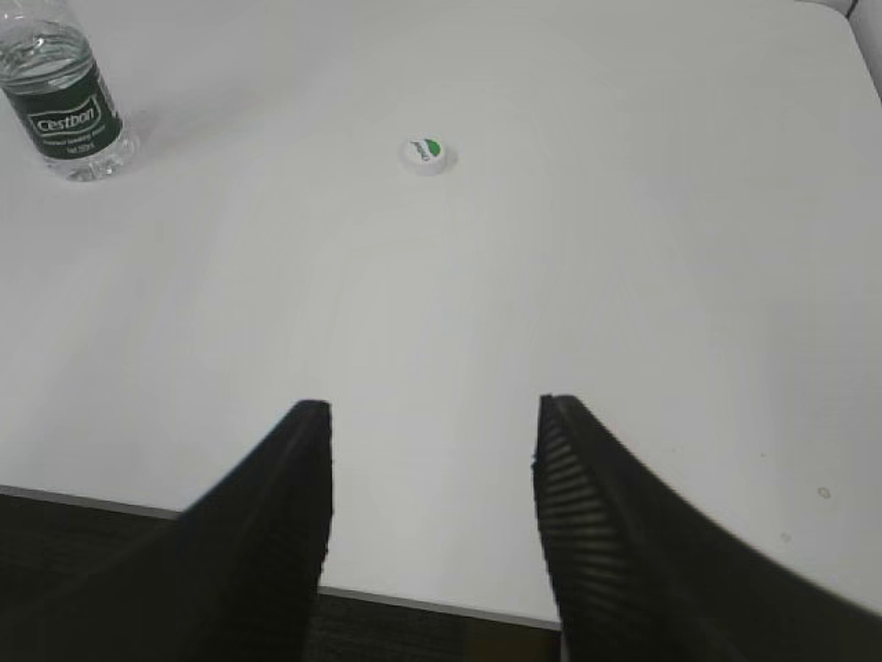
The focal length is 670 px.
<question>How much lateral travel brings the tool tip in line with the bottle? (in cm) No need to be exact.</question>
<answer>left 22</answer>
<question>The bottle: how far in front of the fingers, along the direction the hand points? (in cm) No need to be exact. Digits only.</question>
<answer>33</answer>
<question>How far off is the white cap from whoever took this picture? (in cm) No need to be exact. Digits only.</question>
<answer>49</answer>
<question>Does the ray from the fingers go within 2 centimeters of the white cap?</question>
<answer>no</answer>
